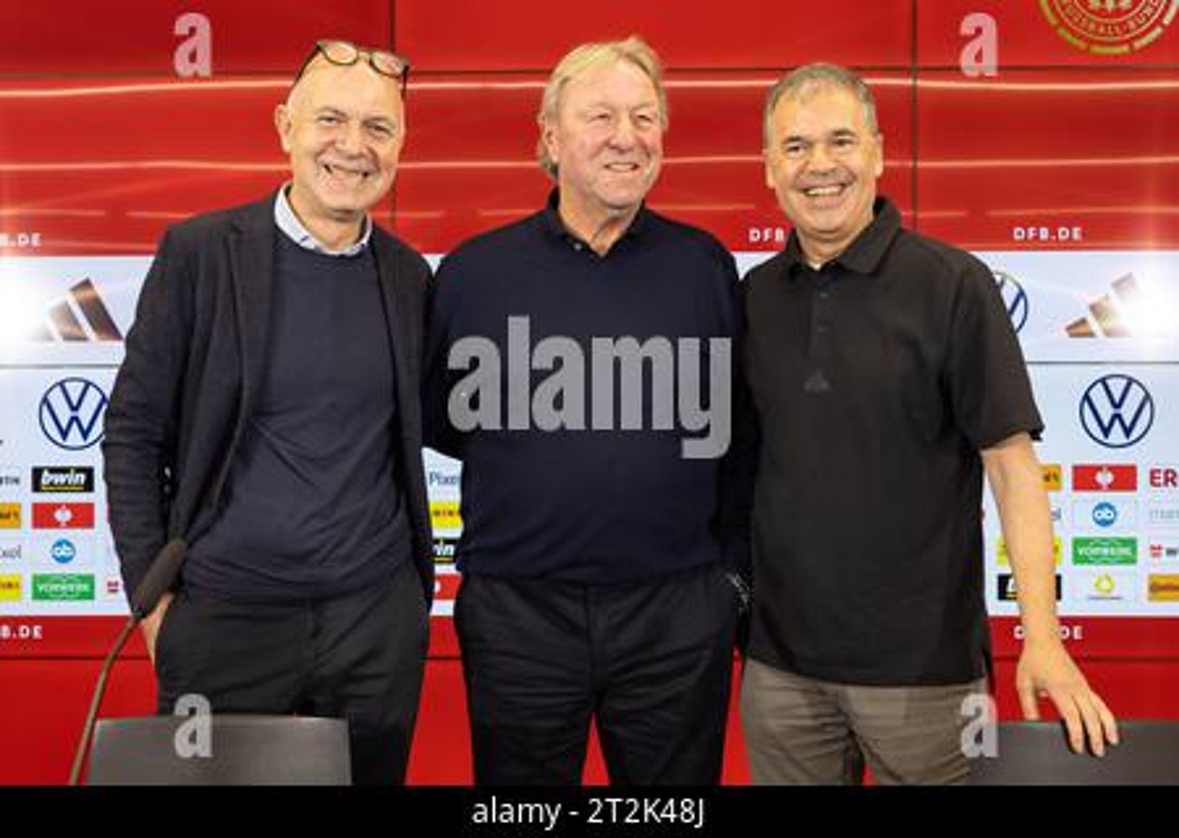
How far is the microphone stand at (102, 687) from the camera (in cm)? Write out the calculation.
Opposite edges: (130, 618), (69, 785)
Physical size across the view ≈ 19.2 cm
Size in the image = √((130 − 69)² + (785 − 618)²) = 178 px
Focal length ≈ 1270 px
Depth = focal length × physical size / size in the image = 1270 × 19.2 / 178 = 137.0 cm
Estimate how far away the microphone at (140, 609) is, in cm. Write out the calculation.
Opposite edges: (182, 539), (69, 779)
Physical size across the view ≈ 32.9 cm
Size in the image = √((182 − 69)² + (779 − 539)²) = 265 px
Depth = focal length × physical size / size in the image = 1270 × 32.9 / 265 = 157.7 cm
